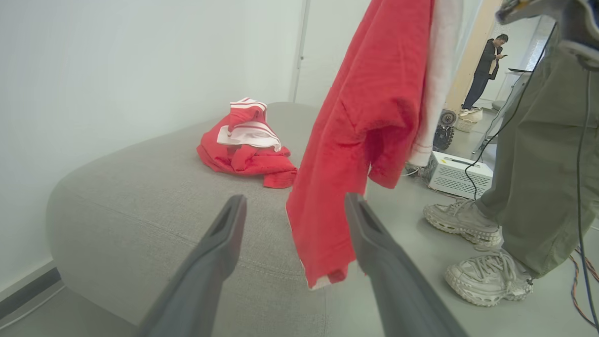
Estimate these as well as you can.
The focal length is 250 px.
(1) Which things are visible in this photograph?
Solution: Red and white garments, a grey padded surface, two dark gripper fingers, a white box-like device, cables and two people are visible.
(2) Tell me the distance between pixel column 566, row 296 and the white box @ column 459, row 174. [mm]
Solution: 643
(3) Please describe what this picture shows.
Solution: A red garment hangs between two dark gripper fingers in front of a grey padded surface holding a crumpled red and white garment, while one person stands nearby at the right and another stands in the background.
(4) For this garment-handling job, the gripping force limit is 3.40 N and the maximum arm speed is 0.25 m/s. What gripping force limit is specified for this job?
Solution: 3.40 N
